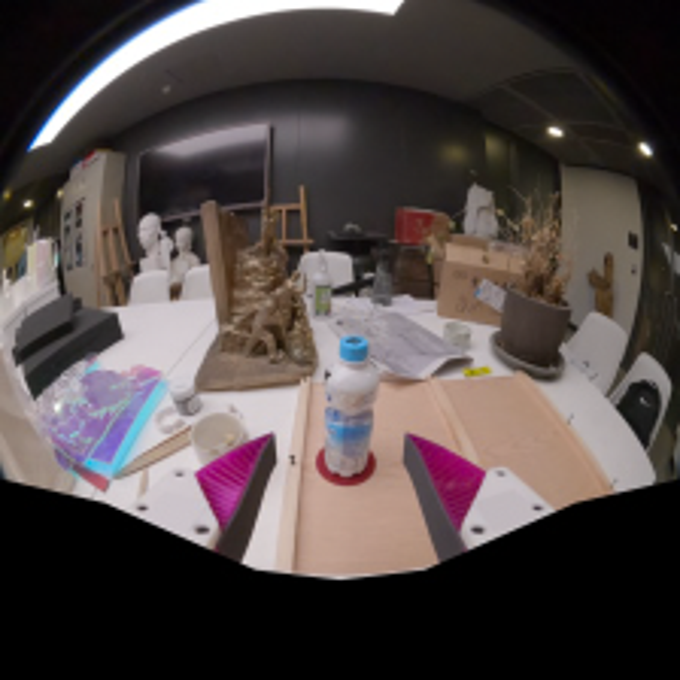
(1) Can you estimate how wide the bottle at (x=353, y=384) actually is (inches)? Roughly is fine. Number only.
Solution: 2
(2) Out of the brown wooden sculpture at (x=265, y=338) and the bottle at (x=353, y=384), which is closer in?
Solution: bottle
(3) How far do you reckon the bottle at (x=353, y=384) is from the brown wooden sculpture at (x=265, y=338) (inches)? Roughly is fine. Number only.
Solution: 13
